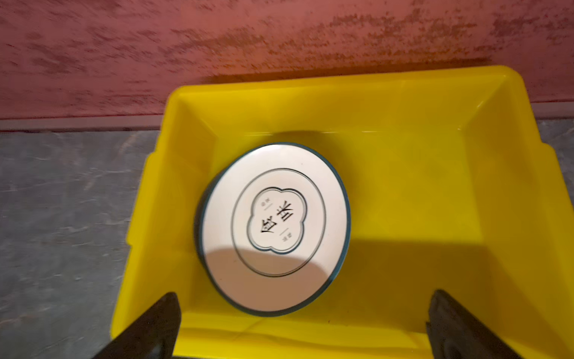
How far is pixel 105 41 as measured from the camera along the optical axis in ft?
0.964

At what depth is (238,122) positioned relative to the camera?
334 millimetres

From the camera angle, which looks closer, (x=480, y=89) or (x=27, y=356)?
(x=480, y=89)

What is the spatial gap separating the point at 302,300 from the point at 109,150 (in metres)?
0.373

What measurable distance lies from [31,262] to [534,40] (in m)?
0.670

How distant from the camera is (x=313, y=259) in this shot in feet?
0.895

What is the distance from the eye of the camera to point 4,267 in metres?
0.387

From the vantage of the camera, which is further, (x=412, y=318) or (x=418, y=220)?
(x=418, y=220)

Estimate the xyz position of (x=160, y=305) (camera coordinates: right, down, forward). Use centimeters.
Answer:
(-4.2, 3.9, 8.8)

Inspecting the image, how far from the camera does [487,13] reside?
0.218 meters

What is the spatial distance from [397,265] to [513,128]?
0.169 m

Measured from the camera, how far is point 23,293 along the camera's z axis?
36.7cm

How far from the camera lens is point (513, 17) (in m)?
0.219

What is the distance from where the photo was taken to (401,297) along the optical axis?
0.273m

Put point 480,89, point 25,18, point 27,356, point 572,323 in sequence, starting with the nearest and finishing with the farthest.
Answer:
point 572,323 → point 480,89 → point 25,18 → point 27,356

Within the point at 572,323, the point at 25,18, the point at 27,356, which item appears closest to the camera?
the point at 572,323

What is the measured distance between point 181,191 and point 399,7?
0.287 meters

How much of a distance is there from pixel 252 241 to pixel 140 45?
247mm

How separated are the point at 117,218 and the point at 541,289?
479 mm

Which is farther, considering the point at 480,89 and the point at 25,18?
the point at 25,18

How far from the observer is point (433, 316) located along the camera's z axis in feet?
0.299

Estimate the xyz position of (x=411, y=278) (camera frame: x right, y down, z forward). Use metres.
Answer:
(0.137, 0.100, 0.276)

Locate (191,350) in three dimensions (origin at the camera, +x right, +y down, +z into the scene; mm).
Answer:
(-75, 126, 212)
